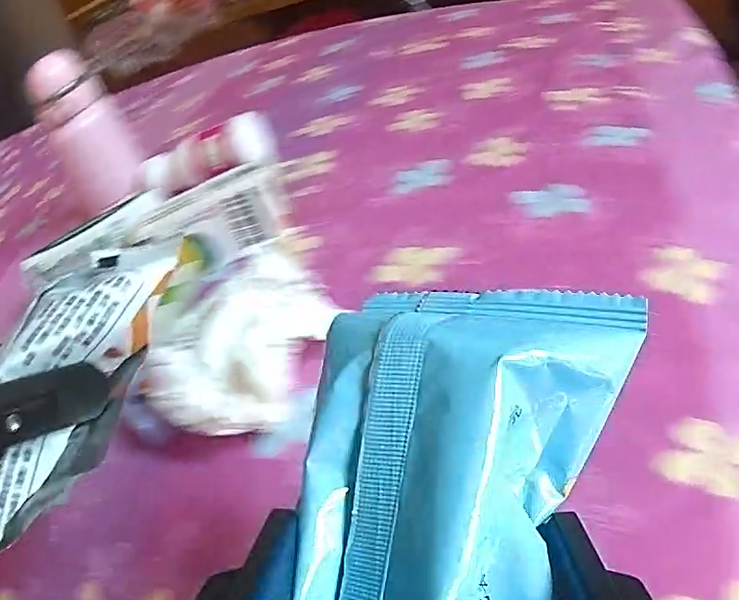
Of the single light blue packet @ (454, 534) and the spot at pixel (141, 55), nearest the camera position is the single light blue packet @ (454, 534).
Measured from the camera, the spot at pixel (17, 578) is 0.239 metres away.
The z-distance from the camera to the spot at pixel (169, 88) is 0.770 metres.
